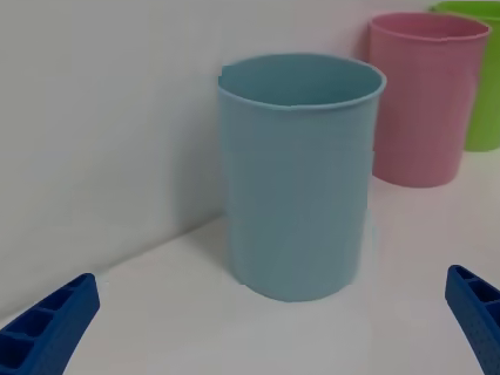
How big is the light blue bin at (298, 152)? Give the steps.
True size ~ 26.8 cm
Edge pixels: (302, 54), (302, 300)
Apparent size = 300 - 54 = 246 px
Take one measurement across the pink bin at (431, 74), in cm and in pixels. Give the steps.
True size ~ 26.7 cm
Edge pixels: (429, 13), (429, 186)
Apparent size = 186 - 13 = 173 px
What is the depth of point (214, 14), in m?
0.52
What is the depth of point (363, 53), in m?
0.70
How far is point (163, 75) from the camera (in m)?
0.50
